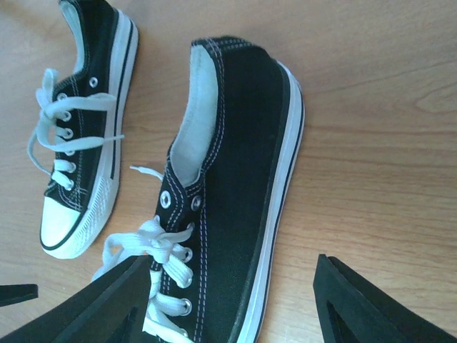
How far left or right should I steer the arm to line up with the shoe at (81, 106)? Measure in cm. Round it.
left by 13 cm
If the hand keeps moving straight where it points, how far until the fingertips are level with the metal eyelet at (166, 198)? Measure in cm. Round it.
about 6 cm
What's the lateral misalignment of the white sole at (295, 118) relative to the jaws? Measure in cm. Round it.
right by 4 cm
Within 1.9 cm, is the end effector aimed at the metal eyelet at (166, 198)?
no
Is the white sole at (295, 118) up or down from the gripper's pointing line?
up
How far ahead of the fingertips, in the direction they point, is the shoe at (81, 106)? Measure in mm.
about 165 mm
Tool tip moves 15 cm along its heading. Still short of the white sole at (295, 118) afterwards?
no
